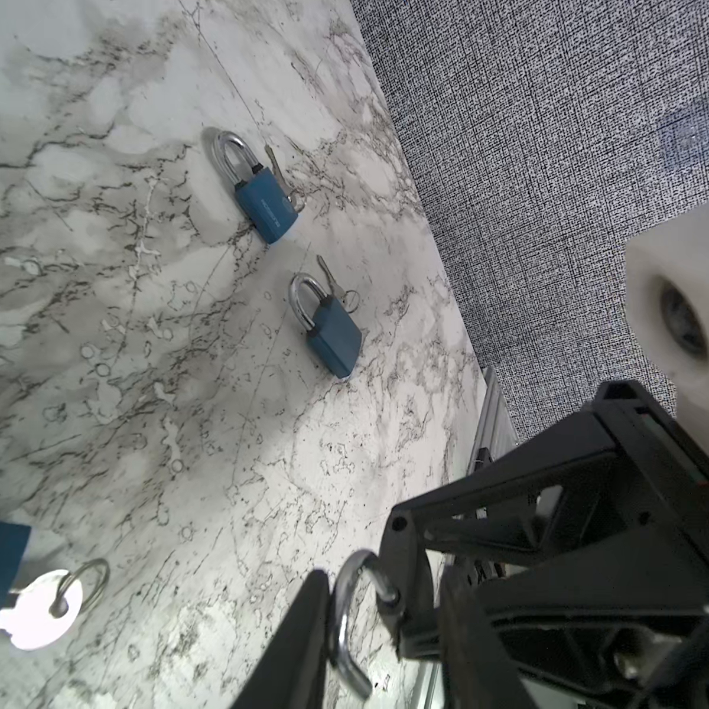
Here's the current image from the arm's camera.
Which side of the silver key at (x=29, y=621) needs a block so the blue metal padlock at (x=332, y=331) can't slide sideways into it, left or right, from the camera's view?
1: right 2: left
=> 1
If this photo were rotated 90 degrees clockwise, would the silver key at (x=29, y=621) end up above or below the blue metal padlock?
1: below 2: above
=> 2
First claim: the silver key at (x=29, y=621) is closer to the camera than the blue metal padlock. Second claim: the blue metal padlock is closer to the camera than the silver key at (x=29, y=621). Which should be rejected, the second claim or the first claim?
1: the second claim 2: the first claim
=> 1
